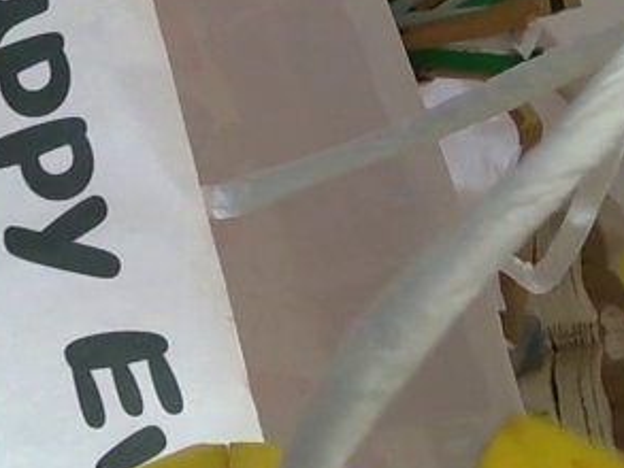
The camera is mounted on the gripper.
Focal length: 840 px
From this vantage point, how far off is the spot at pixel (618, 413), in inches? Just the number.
25.9
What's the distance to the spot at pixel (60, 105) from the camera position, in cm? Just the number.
12.0
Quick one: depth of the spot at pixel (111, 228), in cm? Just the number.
11.9
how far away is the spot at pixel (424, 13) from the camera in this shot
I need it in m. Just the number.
0.377
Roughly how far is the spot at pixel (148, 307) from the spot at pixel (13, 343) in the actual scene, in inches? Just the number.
1.0
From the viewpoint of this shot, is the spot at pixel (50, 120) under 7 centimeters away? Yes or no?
No.
